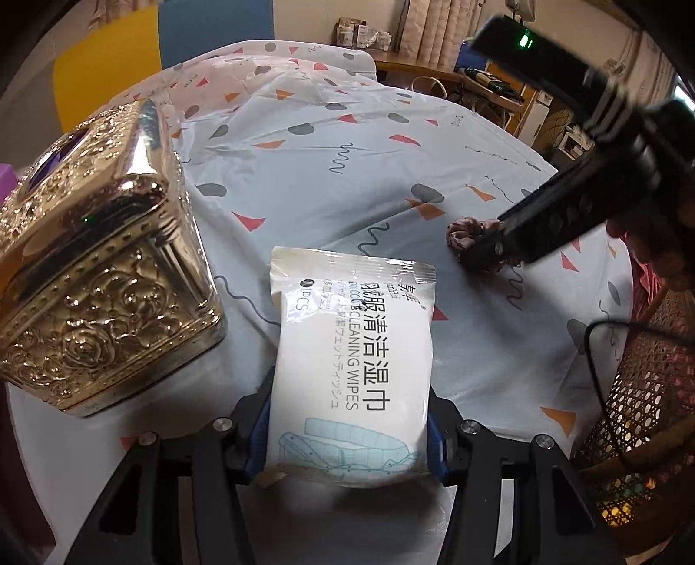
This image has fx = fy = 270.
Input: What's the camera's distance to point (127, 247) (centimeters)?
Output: roughly 6.2 centimeters
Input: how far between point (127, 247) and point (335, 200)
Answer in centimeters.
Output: roughly 16.6 centimeters
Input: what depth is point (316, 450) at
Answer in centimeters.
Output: roughly 7.4 centimeters
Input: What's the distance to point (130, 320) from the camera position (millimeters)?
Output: roughly 80 millimeters
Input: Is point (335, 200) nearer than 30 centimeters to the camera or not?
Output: yes
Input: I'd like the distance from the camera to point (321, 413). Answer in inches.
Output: roughly 3.2 inches
